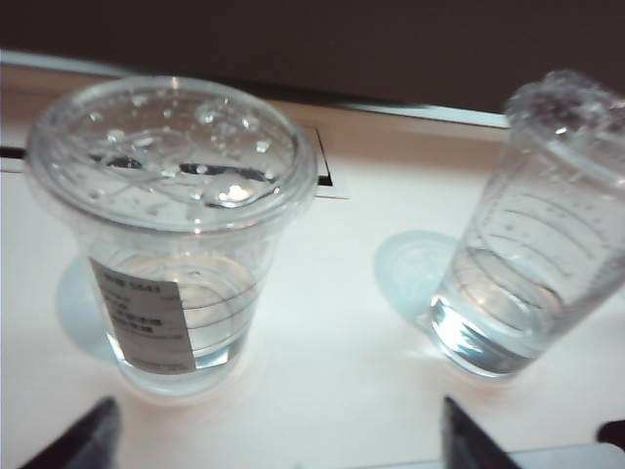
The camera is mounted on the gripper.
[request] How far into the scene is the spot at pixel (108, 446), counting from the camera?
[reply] Somewhere near 9.1 centimeters.
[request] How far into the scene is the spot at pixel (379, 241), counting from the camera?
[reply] Somewhere near 33.3 centimeters.
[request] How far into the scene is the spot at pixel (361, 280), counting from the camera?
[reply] Somewhere near 29.9 centimeters.
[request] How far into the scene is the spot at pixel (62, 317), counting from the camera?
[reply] Somewhere near 23.3 centimeters.
